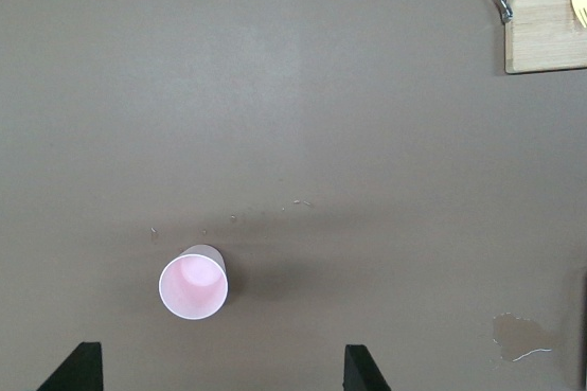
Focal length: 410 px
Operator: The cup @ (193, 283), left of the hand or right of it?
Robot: left
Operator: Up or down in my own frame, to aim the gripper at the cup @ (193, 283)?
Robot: down
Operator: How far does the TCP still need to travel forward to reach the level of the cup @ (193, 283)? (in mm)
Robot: 365
